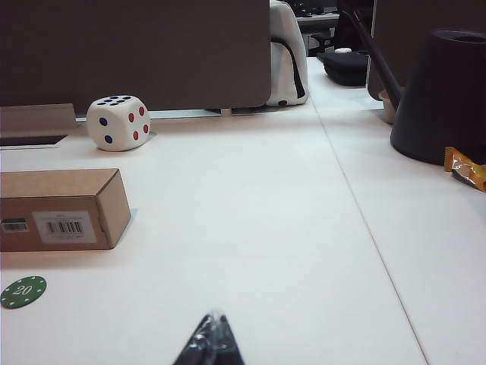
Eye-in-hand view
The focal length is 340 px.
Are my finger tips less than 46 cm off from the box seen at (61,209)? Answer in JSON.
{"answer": true}
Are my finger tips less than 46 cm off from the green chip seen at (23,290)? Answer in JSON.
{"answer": true}
